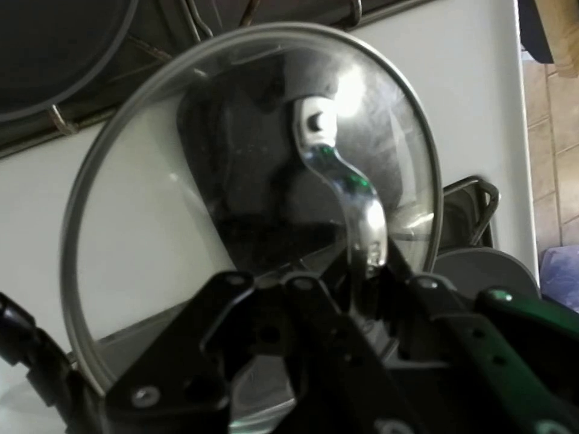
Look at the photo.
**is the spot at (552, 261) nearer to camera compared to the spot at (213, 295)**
no

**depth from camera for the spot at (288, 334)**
4.3 in

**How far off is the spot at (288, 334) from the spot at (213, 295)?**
0.9 in

